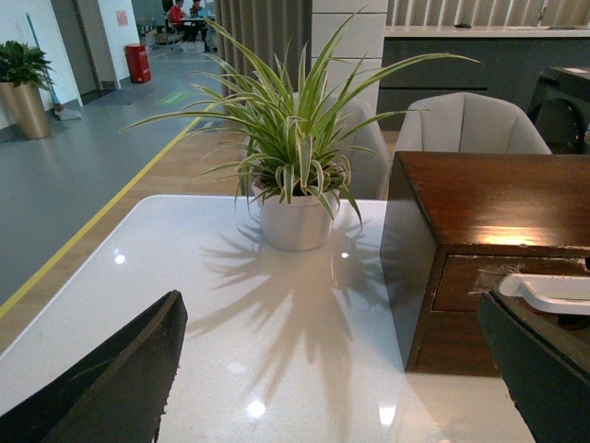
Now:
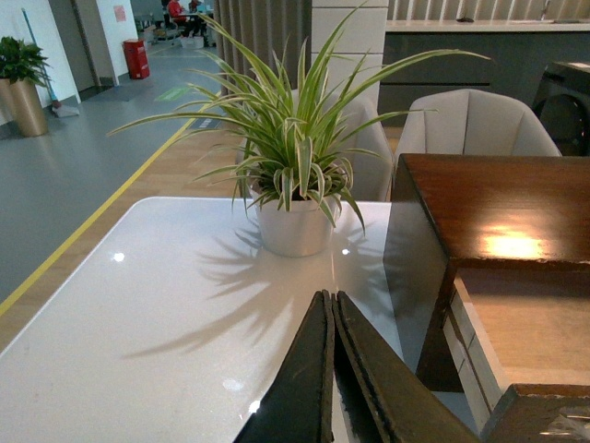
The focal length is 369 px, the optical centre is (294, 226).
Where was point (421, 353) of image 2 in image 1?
[414, 336]
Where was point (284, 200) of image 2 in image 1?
[285, 194]
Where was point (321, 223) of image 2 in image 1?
[320, 218]
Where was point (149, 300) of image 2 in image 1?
[155, 291]
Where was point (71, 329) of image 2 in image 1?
[81, 317]
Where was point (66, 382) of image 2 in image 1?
hidden
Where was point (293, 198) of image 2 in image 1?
[294, 193]
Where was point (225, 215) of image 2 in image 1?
[228, 212]
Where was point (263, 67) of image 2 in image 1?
[265, 68]
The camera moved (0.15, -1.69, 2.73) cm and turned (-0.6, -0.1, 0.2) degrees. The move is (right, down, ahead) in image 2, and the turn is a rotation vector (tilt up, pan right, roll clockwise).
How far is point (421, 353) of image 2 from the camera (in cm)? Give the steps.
In image 1: (414, 336)
Lens distortion: small
With the camera's turn undone = (414, 336) rotated by (0.6, 0.1, -0.2) degrees = (415, 331)
Shift in y = 331 - 353 = -22 px
Pixels from centre = 331 - 226 = 105 px
Depth = (focal length · move down - pixels from centre · move ahead) / shift = (369 · (-1.69) - 105 · 2.73) / (-22) = (-623.61 - 286.65) / (-22) = -910.26 / (-22) = 41.4 cm
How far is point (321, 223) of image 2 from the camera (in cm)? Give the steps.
In image 1: (320, 218)
Lens distortion: small
With the camera's turn undone = (320, 218) rotated by (0.6, 0.1, -0.2) degrees = (321, 214)
Shift in y = 214 - 223 = -9 px, too small to triangulate
Estimated depth ≈ 65.4 cm
